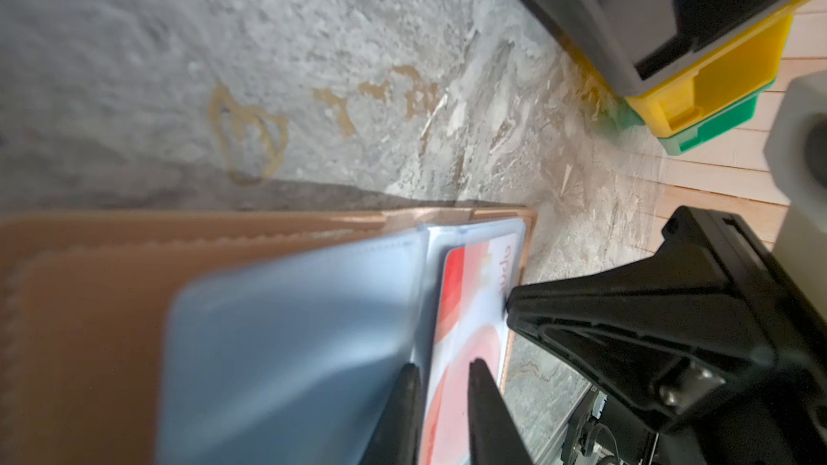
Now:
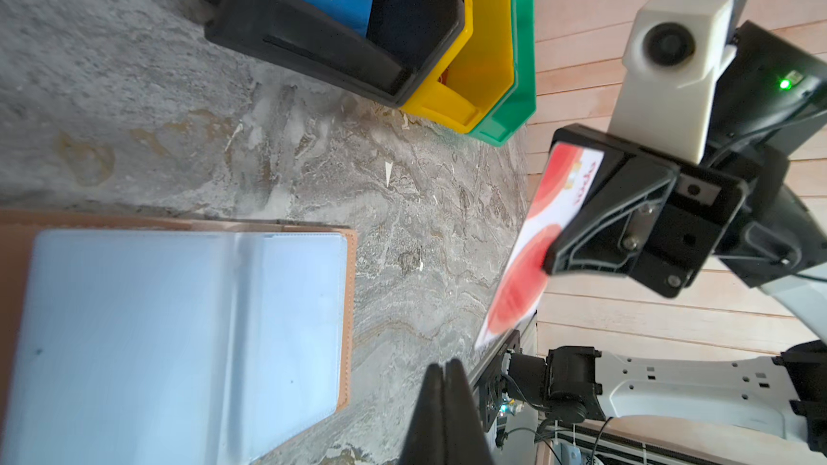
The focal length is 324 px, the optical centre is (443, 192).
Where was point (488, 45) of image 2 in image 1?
hidden
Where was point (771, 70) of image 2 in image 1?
moved
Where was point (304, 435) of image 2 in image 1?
out of view
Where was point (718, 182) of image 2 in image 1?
moved
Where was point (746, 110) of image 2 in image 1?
moved
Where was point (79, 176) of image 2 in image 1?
[234, 167]
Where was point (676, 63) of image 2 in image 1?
moved
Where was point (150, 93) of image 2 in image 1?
[350, 27]
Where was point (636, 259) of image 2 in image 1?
moved
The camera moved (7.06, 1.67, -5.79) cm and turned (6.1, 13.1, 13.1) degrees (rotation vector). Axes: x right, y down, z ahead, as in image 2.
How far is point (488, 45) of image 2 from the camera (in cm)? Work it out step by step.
In image 1: hidden, so can't triangulate
Estimated depth ≈ 30.8 cm
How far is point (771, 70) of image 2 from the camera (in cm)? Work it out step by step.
In image 1: it moved, so can't triangulate
Estimated depth ≈ 17.2 cm
